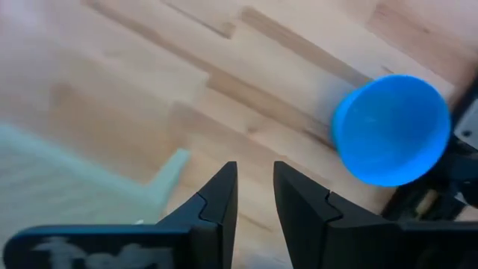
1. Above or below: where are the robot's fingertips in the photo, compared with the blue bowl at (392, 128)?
The robot's fingertips appear below the blue bowl at (392, 128) in the photo.
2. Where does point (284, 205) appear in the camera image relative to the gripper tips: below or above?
Point (284, 205) appears below the gripper tips in the camera image.
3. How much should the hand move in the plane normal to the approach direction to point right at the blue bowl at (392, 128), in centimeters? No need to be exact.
It's 18cm right and 4cm down.
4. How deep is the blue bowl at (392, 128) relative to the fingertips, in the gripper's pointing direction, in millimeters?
Something like 180mm.
